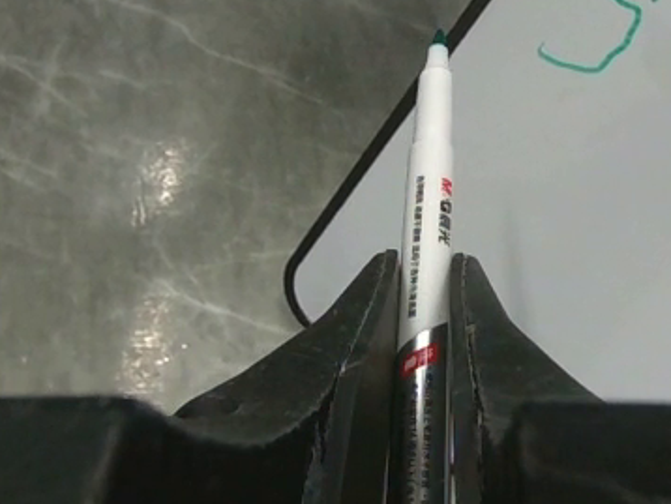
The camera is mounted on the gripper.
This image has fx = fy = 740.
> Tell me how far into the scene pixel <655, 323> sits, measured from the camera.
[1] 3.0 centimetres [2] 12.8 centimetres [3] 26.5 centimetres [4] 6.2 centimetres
3
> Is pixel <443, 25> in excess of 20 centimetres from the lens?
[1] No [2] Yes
2
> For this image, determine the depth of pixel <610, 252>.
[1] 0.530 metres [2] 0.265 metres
2
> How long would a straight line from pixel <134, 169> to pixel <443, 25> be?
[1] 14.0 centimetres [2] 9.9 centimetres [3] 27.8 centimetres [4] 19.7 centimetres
4
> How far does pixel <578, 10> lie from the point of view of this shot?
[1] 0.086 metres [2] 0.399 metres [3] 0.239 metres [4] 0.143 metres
3
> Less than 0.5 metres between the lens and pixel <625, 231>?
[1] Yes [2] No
1
